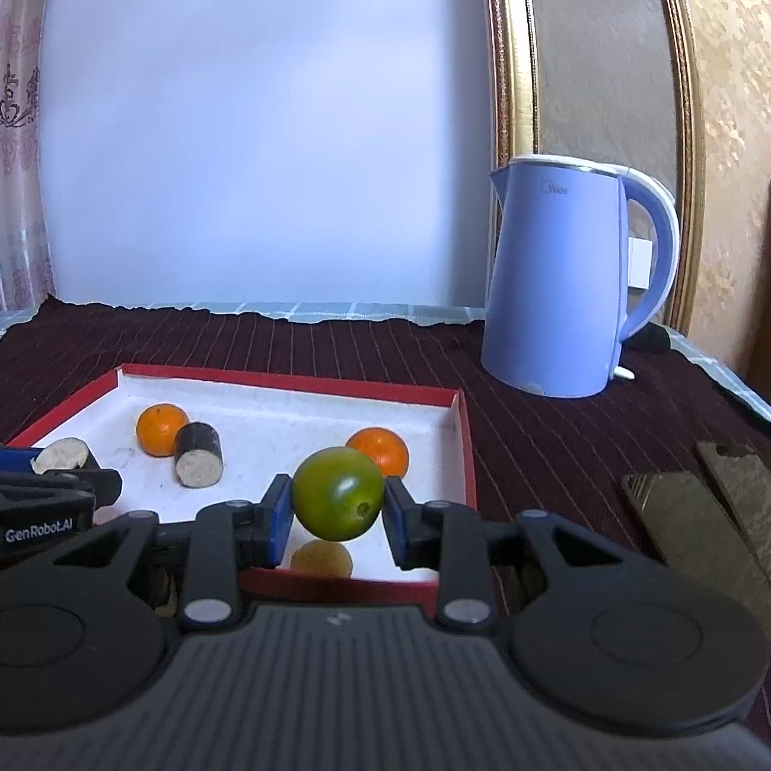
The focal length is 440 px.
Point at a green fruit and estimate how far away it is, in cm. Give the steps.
Location: (338, 486)
Opposite edges: (338, 446), (338, 541)
Size in the image = 541 − 446 = 95 px
Physical size ≈ 3.0 cm
Distance = focal length × physical size / size in the image = 440 × 3.0 / 95 = 13.9 cm
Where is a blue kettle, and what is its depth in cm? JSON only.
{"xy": [558, 322], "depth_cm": 38.3}
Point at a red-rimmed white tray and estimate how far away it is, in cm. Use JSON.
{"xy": [268, 421], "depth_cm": 36.5}
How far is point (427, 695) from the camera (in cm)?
4.1
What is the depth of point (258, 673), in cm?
4.5
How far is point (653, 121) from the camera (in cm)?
53.6
